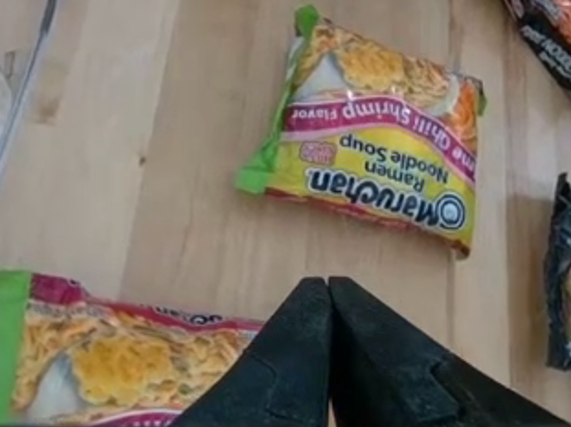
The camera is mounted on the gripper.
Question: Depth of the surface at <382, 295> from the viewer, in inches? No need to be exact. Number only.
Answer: 13

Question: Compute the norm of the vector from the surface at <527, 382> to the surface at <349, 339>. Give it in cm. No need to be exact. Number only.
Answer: 32

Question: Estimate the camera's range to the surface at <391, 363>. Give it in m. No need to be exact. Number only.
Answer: 0.07

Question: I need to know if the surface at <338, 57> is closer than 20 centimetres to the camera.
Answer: nope

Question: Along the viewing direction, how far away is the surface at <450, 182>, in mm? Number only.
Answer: 333

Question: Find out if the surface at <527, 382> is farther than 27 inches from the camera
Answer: nope

